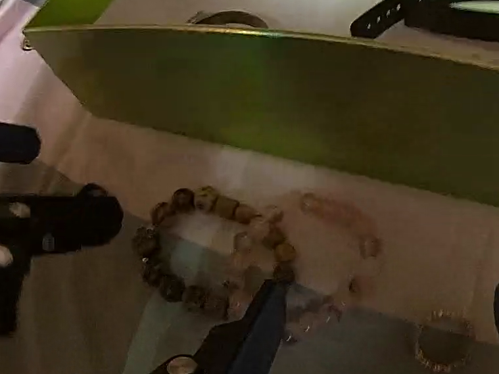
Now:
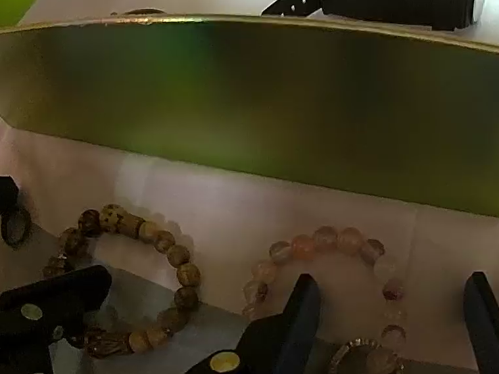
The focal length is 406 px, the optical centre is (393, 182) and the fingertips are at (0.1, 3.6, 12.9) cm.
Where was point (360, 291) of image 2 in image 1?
[433, 280]
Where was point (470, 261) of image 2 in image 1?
out of view
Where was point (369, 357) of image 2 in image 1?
[440, 337]
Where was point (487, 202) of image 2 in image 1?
out of view
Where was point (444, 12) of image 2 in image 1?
out of view
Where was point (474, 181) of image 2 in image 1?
out of view
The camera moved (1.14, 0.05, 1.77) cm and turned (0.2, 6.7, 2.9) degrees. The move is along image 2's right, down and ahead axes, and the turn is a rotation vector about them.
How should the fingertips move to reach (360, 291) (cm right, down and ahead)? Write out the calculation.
Same point in image 1: (433, 280)
Lens distortion: too large to triangulate
Estimated depth ≈ 12.2 cm
Right of the camera = (x - centre x) × depth / focal length = (360 - 393) × 12.2 / 406 = -1.0 cm
Down from the camera = (y - centre y) × depth / focal length = (291 - 182) × 12.2 / 406 = 3.3 cm
From the fingertips = (right, down, depth) - fingertips = (-1.0, 3.3, 12.2) - (0.1, 3.6, 12.9) = (-1.1, -0.3, -0.7) cm
Between the fingers? yes
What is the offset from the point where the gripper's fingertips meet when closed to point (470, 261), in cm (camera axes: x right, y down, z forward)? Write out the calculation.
Same point in image 1: out of view, so can't triangulate
Estimated depth ≈ 12.7 cm
Right of the camera = (x - centre x) × depth / focal length = (470 - 393) × 12.7 / 406 = 2.4 cm
Down from the camera = (y - centre y) × depth / focal length = (261 - 182) × 12.7 / 406 = 2.5 cm
From the fingertips = (right, down, depth) - fingertips = (2.4, 2.5, 12.7) - (0.1, 3.6, 12.9) = (2.3, -1.1, -0.2) cm
Between the fingers? maybe
